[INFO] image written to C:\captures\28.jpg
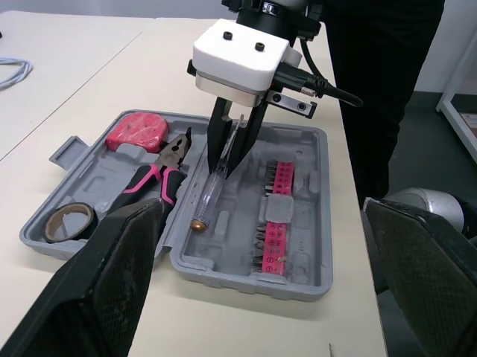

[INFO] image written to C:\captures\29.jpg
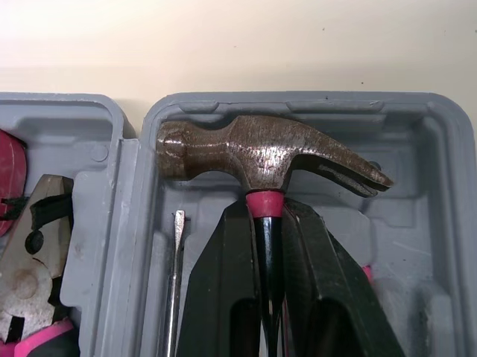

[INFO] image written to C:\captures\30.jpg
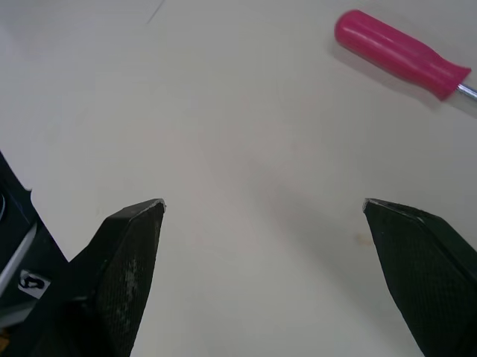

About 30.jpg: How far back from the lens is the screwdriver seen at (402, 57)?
18.1 cm
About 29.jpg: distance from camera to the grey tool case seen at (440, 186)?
10.0 cm
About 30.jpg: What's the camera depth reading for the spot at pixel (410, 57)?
18.0 cm
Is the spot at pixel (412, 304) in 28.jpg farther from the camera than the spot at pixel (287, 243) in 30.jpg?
No
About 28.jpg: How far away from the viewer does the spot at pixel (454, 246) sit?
6.5 cm
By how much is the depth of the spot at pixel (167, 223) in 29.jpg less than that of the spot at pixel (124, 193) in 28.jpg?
15.1 cm
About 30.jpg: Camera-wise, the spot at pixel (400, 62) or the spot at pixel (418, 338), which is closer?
The spot at pixel (418, 338)
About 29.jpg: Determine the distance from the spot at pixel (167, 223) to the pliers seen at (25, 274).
5.8 cm
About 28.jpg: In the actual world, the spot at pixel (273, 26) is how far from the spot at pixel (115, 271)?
19.1 cm
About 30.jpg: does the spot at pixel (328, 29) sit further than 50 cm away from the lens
No
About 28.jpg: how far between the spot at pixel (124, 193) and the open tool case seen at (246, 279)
13.5 cm
